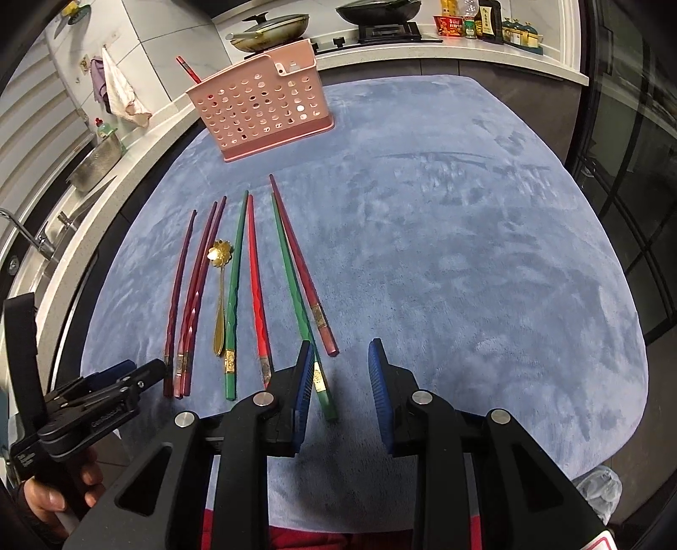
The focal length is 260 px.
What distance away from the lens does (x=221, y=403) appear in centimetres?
17.1

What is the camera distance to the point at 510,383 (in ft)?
0.43

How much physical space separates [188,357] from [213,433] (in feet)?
0.53

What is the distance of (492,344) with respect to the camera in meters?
0.15

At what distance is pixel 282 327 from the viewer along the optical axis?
0.19 m

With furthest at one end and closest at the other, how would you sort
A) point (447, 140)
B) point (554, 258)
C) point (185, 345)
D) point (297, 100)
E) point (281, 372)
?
point (297, 100) → point (447, 140) → point (185, 345) → point (554, 258) → point (281, 372)

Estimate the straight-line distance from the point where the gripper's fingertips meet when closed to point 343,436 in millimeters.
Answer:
58

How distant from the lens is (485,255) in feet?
0.59

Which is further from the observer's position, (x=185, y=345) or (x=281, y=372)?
(x=185, y=345)

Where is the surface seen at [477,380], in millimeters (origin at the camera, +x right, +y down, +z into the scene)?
(85, 60, 139)

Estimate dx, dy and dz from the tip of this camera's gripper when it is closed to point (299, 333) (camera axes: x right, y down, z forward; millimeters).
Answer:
(-31, -1, 58)

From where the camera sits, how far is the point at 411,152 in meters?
0.27

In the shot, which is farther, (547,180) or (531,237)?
(547,180)

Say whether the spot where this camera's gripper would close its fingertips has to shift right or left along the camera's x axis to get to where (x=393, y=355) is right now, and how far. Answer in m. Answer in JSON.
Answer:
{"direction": "right", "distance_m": 0.033}

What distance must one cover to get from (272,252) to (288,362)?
0.10 metres

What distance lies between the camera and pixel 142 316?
24.0cm

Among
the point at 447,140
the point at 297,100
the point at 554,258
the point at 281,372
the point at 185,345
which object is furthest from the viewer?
the point at 297,100

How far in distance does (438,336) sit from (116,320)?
37.2cm

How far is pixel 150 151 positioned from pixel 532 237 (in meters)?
0.74

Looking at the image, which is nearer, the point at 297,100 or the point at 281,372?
the point at 281,372

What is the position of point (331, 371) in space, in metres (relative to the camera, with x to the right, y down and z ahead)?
(-0.006, 0.057, 0.167)

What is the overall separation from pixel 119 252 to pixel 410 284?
1.546 feet

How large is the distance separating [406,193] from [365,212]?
0.149 ft

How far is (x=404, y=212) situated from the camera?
0.726 feet

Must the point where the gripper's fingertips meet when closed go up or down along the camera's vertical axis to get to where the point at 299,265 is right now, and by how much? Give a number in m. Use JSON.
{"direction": "up", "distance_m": 0.053}

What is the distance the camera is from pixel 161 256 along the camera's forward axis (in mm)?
284

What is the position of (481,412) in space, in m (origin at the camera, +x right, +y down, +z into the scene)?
(0.085, 0.077, 0.128)
